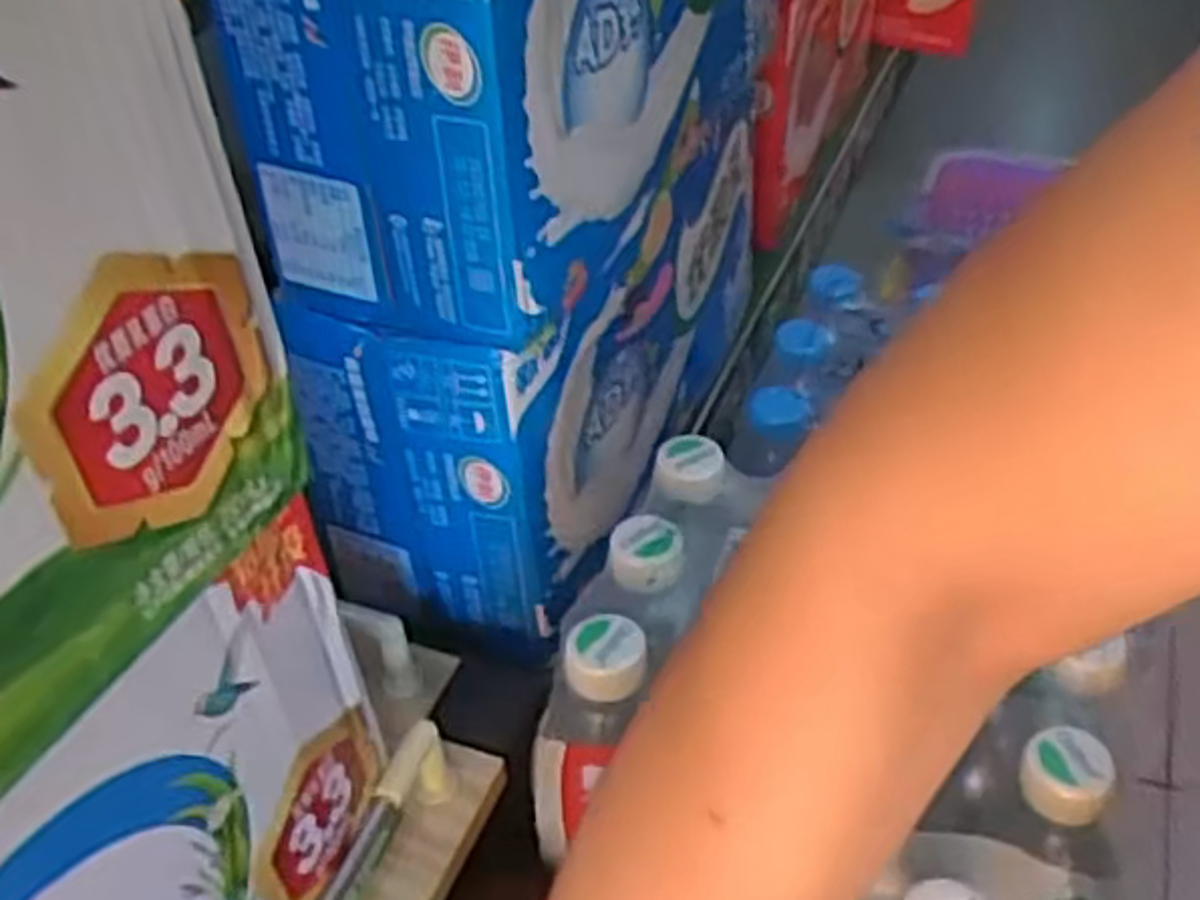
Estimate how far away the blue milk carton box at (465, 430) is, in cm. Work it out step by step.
Endpoints: (748, 116), (349, 594)
Actual size: about 34.0 cm
Size in the image = sqrt((748 - 349)^2 + (594 - 116)^2) = 623 px
Focal length: about 1200 px
Distance = focal length * actual size / size in the image = 1200 * 34.0 / 623 = 65.5 cm
